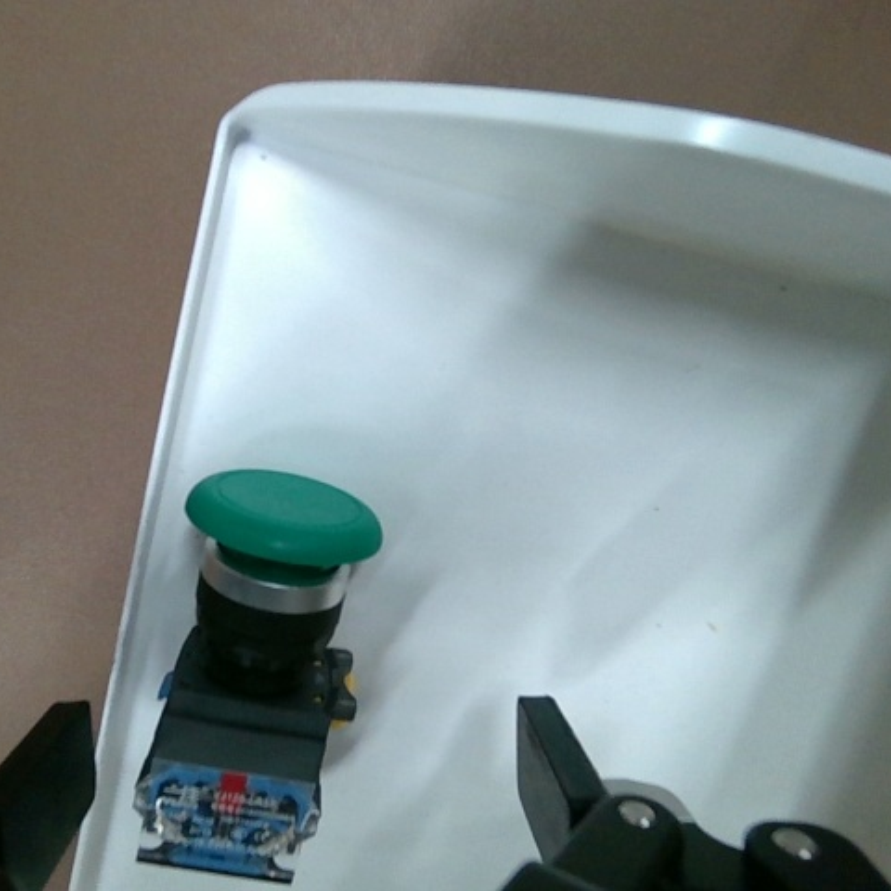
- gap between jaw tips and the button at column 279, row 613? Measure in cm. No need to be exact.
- About 3 cm.
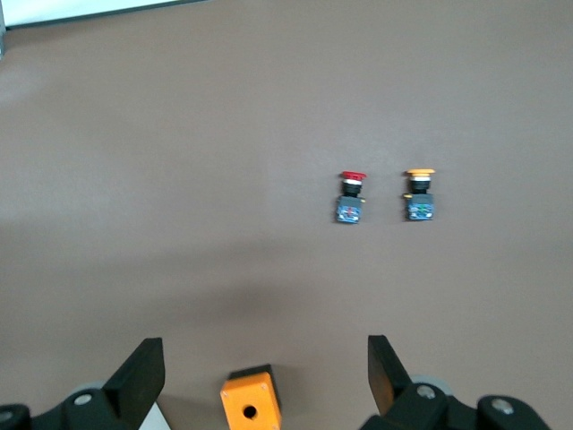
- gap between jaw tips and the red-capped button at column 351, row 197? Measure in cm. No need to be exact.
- About 39 cm.
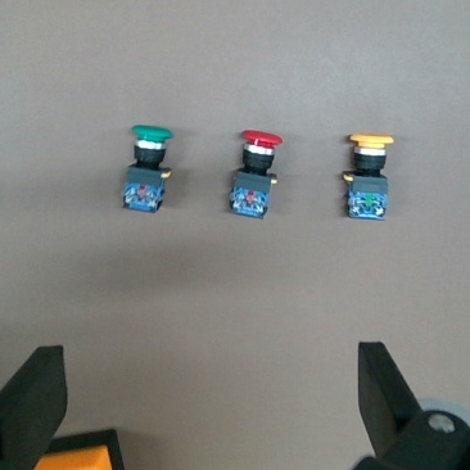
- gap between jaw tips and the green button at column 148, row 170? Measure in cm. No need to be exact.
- About 31 cm.
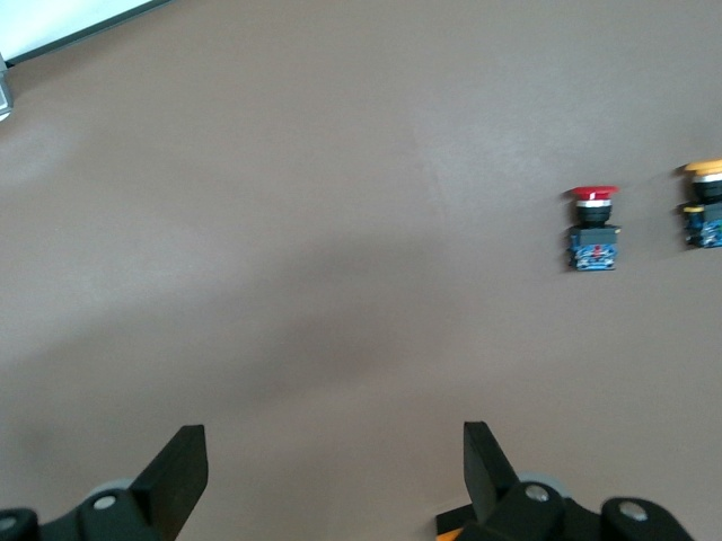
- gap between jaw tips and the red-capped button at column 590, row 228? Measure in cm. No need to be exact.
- About 34 cm.
